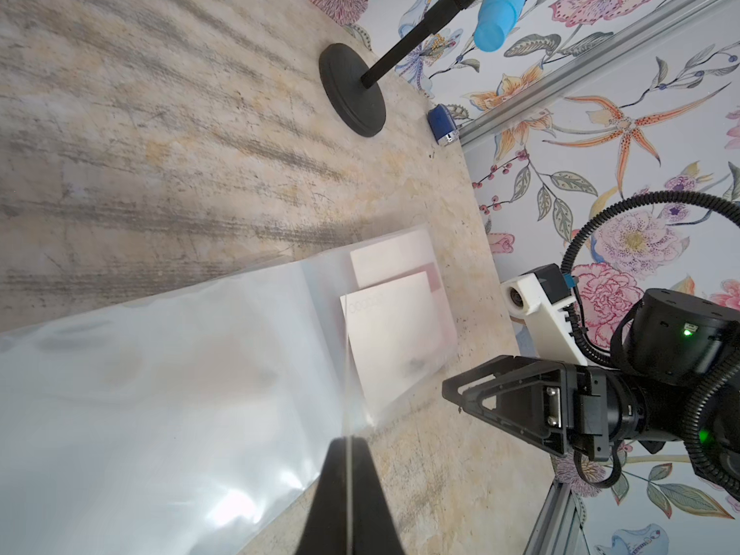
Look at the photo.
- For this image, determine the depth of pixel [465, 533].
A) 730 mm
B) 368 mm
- B
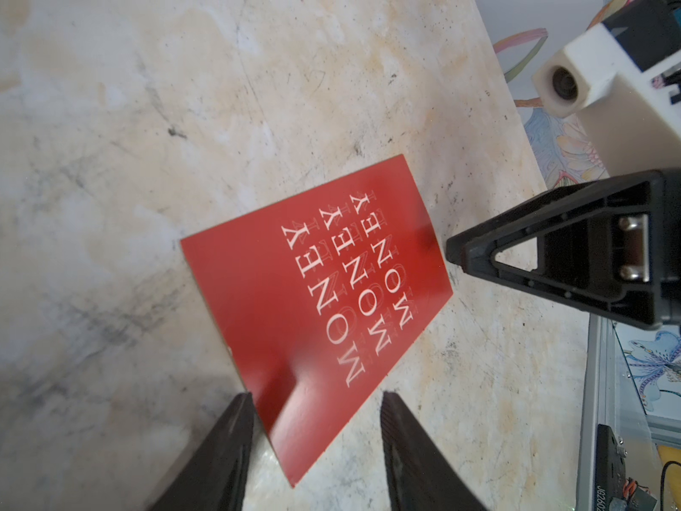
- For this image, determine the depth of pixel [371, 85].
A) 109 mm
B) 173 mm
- B
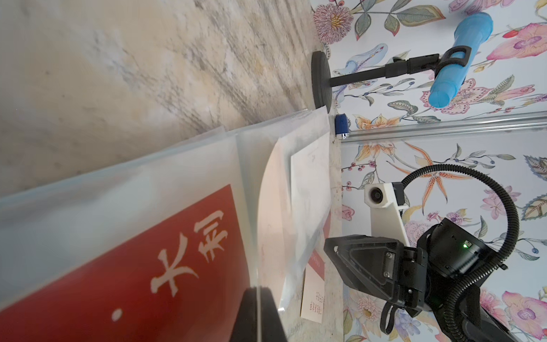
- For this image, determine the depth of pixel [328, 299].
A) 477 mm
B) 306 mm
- A
